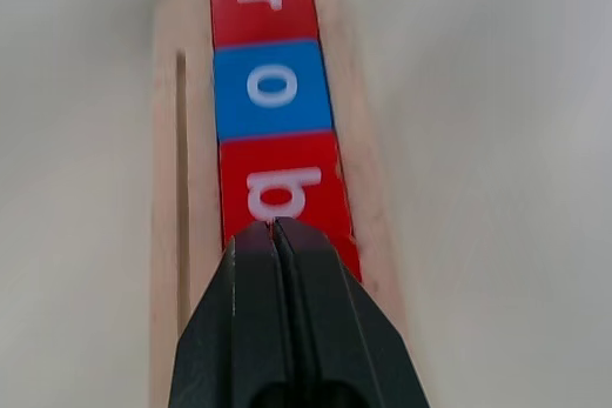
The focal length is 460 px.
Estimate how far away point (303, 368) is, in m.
0.059
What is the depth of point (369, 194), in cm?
12.0
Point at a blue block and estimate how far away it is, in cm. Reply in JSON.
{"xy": [271, 91], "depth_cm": 12.8}
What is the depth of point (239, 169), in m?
0.116
